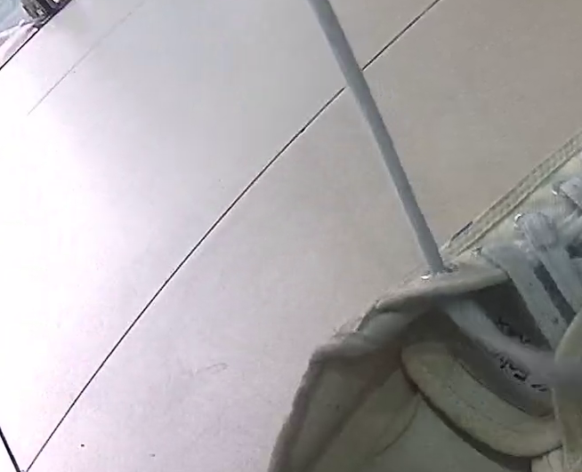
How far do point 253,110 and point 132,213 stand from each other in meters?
0.108

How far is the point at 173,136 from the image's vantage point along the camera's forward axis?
49.9cm

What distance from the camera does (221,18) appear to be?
64.3 centimetres

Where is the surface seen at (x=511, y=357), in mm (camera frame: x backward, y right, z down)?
(-141, 49, 27)

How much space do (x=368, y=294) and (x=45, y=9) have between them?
147.2 centimetres

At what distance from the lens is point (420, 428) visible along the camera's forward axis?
14.9 cm

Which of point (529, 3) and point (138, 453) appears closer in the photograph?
point (138, 453)

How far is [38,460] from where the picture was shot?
34.0 cm

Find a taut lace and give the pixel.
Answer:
[320, 18]

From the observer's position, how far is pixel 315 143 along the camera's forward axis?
1.216ft

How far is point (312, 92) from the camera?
41.6 cm

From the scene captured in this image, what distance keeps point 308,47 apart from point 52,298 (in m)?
0.252

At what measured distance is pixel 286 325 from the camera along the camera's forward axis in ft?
0.941

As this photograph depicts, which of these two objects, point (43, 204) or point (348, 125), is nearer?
point (348, 125)

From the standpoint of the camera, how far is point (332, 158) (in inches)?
13.86

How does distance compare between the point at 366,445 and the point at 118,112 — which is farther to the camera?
the point at 118,112

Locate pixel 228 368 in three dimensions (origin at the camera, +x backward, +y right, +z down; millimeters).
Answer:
(-292, -29, 58)

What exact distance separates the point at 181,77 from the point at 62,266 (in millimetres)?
206
